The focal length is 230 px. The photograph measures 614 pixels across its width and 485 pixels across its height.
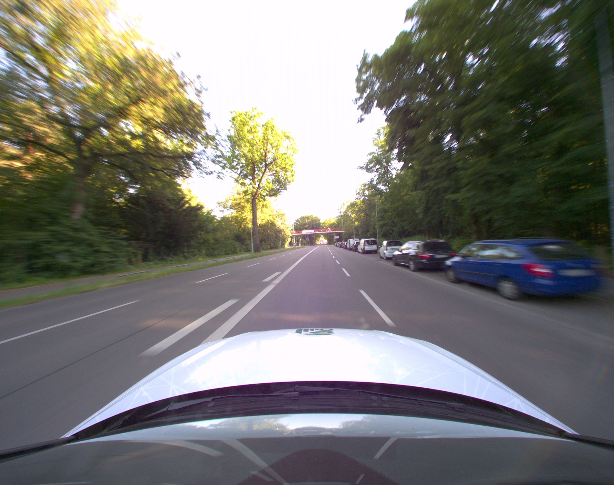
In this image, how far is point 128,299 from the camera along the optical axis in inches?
259

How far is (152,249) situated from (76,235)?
6.79m

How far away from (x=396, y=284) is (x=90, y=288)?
1105cm

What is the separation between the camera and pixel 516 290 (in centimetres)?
562

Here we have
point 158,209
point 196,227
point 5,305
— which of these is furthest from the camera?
point 196,227

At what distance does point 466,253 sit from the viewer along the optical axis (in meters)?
7.63

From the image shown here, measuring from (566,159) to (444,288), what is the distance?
6.04 metres

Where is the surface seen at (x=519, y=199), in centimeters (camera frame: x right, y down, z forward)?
(763, -149, 843)

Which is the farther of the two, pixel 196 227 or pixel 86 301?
pixel 196 227

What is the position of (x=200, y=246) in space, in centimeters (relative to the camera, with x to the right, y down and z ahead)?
(-1251, 57, 2589)

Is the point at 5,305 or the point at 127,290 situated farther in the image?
the point at 127,290

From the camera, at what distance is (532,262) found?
17.3 feet

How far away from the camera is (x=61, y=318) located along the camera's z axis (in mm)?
4985

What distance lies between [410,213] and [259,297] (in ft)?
66.9

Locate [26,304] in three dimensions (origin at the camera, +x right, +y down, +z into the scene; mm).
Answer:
(-8015, 1760, 6466)

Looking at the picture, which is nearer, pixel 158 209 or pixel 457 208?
pixel 457 208

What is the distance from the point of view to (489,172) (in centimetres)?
905

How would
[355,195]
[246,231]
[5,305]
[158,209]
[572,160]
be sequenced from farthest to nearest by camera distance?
[355,195] > [246,231] > [158,209] > [572,160] > [5,305]

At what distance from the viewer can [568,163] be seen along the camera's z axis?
25.9 feet

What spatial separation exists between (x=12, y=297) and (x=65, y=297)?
1177mm

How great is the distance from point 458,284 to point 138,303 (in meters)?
9.79

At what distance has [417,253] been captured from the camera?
11097mm

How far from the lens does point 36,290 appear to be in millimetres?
8698
